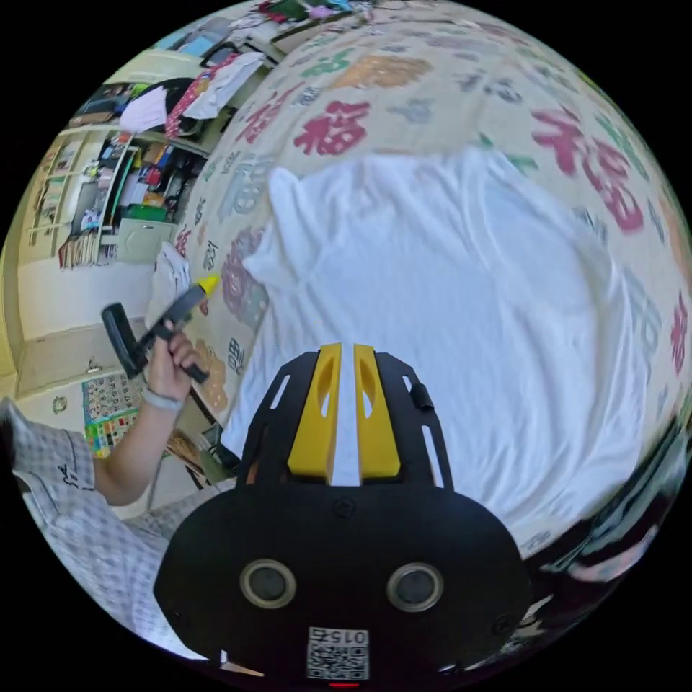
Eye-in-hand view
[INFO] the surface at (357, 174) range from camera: 0.197 m.
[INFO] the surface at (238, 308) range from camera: 0.336 m.
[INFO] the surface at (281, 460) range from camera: 0.060 m.
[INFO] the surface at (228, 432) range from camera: 0.429 m.
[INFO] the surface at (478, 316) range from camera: 0.169 m.
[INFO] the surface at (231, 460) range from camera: 0.736 m.
